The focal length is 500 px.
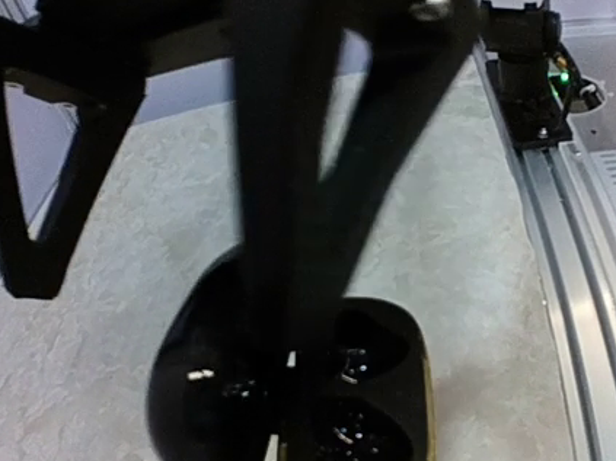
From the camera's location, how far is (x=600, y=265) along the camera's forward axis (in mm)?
371

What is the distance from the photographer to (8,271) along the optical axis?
0.363 ft

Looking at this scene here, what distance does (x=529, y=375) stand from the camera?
33.1 centimetres

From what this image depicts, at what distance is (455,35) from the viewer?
0.08m

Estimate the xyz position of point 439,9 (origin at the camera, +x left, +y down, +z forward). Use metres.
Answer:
(-0.023, -0.039, 0.079)

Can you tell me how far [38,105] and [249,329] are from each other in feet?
3.03

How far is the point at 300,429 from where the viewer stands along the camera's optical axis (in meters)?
0.07

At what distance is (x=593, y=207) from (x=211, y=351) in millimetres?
446

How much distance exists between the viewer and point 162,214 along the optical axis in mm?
614

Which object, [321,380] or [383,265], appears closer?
[321,380]

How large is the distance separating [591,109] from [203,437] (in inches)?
23.10

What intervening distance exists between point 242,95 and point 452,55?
4.7cm

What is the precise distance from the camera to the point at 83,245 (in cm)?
62.8

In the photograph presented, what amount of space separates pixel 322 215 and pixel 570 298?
0.36 metres

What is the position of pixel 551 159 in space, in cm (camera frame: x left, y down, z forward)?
(-25.5, -7.6, 47.5)

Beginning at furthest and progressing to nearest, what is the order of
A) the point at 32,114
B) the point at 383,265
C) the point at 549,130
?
the point at 32,114
the point at 549,130
the point at 383,265

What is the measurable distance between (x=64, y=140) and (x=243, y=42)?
3.136ft

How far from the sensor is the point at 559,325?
35.0 centimetres

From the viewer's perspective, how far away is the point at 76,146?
0.14m

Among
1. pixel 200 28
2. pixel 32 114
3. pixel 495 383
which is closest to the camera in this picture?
pixel 200 28

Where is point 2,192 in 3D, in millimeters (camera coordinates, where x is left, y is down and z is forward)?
(77, -9, 109)

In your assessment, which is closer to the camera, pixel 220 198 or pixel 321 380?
pixel 321 380

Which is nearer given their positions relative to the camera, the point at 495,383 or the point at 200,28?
the point at 200,28
